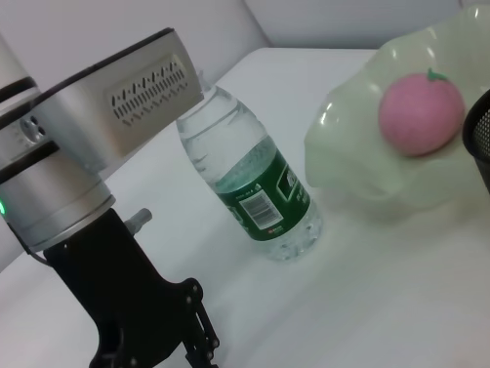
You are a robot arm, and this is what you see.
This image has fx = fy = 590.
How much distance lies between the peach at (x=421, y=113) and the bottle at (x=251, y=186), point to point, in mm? 139mm.
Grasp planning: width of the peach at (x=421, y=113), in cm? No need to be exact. 7cm.
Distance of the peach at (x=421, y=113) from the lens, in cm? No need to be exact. 44cm.
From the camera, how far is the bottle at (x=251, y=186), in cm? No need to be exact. 43cm.
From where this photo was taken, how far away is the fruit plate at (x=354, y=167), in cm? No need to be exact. 48cm.
